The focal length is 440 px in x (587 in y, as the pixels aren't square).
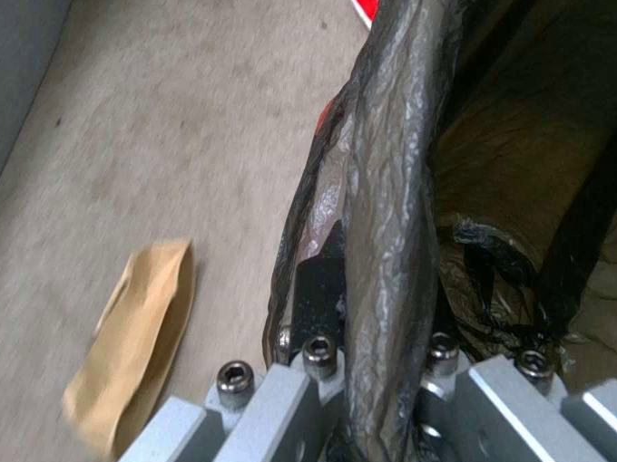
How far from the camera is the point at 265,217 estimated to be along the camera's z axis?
0.62m

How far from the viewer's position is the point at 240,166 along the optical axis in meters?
0.68

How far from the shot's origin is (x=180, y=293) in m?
0.55

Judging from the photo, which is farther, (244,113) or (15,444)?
(244,113)

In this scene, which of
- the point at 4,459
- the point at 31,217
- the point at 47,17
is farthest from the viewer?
the point at 47,17

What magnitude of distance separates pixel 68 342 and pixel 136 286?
119 millimetres

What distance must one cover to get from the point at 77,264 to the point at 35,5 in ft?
1.51

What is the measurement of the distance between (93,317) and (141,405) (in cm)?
14.6

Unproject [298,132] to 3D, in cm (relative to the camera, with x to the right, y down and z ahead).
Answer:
(-1.6, -11.5, 69.2)

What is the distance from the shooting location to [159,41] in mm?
860

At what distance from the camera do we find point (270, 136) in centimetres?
69.6

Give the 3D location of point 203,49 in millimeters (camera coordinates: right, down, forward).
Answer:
(-195, -256, 828)

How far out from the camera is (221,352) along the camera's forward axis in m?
0.53

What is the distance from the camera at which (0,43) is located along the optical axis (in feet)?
2.41

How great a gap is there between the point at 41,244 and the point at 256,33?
447 mm

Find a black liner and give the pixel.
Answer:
[397, 179]

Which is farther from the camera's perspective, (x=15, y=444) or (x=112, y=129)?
(x=112, y=129)

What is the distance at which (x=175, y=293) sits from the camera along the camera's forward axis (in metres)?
0.53
